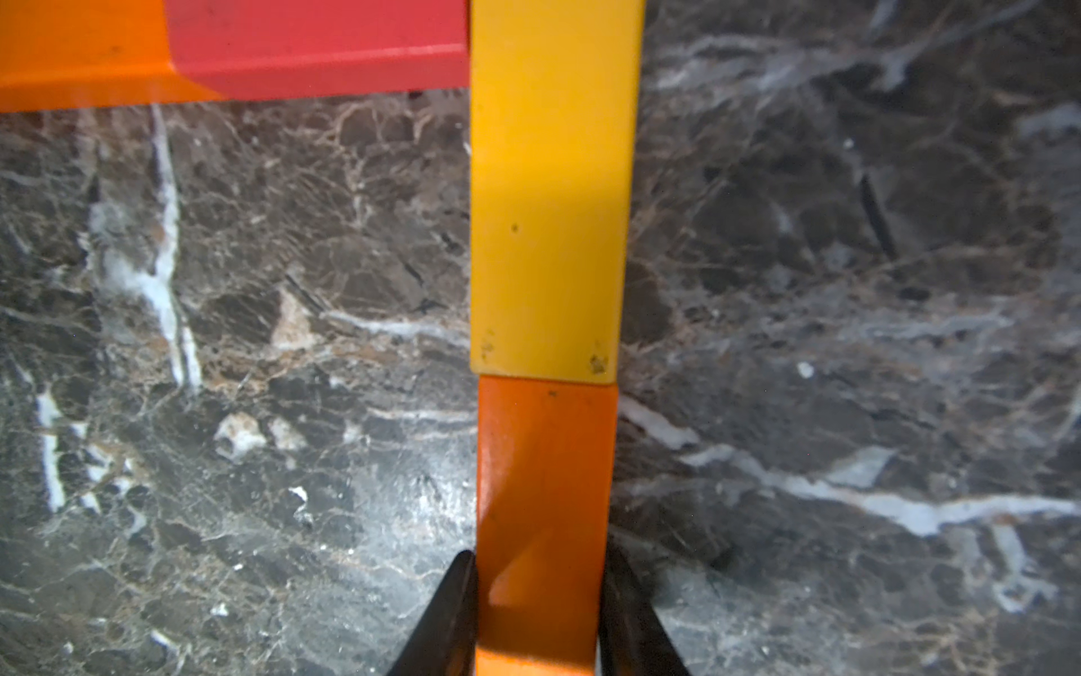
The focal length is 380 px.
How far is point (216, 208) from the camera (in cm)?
9.5
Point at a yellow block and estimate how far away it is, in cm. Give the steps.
Pixel: (553, 80)
Endpoints: (471, 187), (629, 192)
Span in the image = √((629 − 471)² + (192 − 187)²) = 158 px
Actual span ≈ 2.8 cm
Distance from the camera = focal length × actual span / span in the image = 380 × 2.8 / 158 = 6.7 cm
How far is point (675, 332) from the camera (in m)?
0.08
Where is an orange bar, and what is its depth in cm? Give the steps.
Pixel: (546, 437)
Endpoints: (478, 525), (605, 528)
Span in the image = √((605 − 478)² + (528 − 525)²) = 127 px
Actual span ≈ 2.8 cm
Distance from the camera = focal length × actual span / span in the image = 380 × 2.8 / 127 = 8.4 cm
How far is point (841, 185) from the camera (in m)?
0.07
